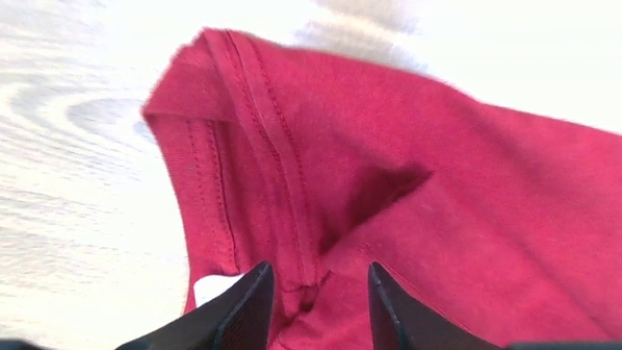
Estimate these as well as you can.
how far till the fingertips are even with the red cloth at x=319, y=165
approximately 4 cm
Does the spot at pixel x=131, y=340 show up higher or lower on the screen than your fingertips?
lower
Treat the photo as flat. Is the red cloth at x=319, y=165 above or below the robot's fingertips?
above
